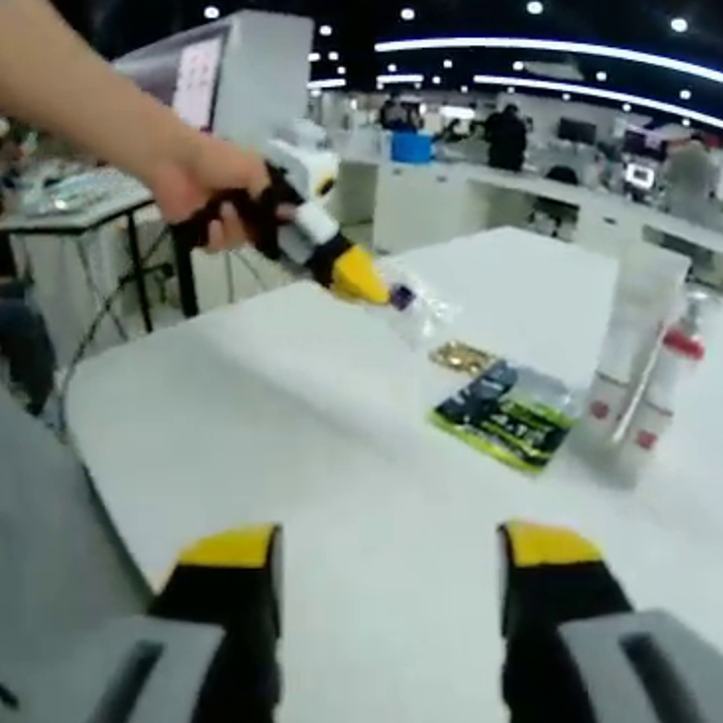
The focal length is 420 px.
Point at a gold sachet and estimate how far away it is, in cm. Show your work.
Pixel: (458, 355)
Edge pixels: (437, 348), (484, 367)
Apparent size = √((484 - 437)² + (367 - 348)²) = 51 px
Real size ≈ 6.0 cm
Distance from the camera = focal length × real size / apparent size = 420 × 6.0 / 51 = 49.4 cm
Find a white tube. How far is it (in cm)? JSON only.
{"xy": [628, 343], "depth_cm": 28.2}
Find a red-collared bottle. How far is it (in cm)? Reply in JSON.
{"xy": [666, 379], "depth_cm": 25.8}
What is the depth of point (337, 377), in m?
0.42
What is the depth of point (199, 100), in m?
0.49
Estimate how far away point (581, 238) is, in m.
2.21
